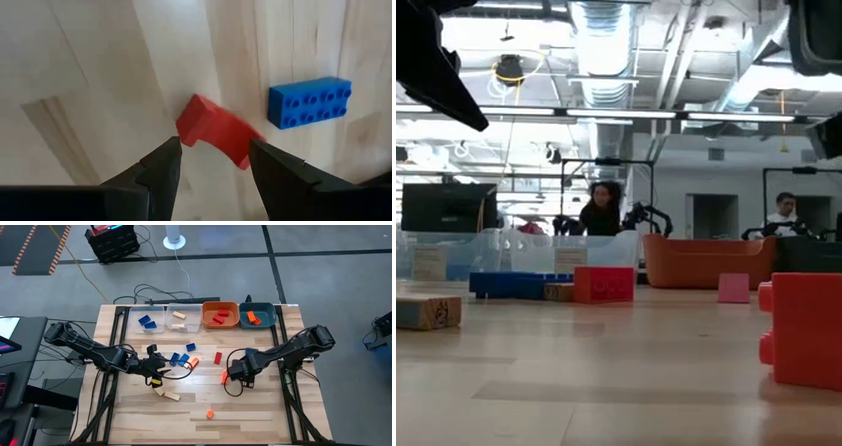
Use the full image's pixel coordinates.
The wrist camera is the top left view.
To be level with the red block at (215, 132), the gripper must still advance 33 millimetres.
